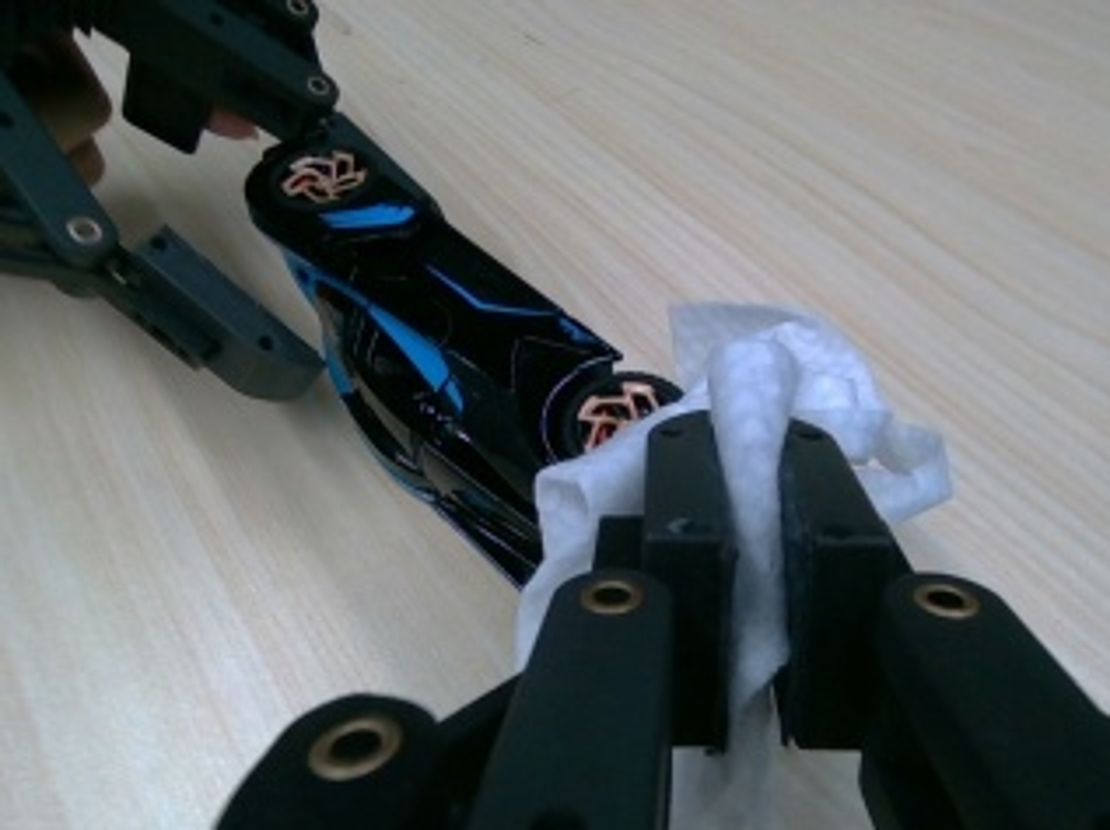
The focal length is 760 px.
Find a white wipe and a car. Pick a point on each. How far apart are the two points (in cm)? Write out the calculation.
White wipe: pixel (775, 369), depth ~ 11.5 cm
Car: pixel (484, 390), depth ~ 13.8 cm
Difference in the image plane ~ 4.9 cm
Depth difference = 13.8 - 11.5 = 2.3 cm
Distance = sqrt(difference in the image plane**2 + depth difference**2) = sqrt(4.9**2 + 2.3**2) = 5.4 cm
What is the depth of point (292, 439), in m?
0.196
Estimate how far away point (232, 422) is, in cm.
19.9
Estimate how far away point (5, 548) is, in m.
0.177
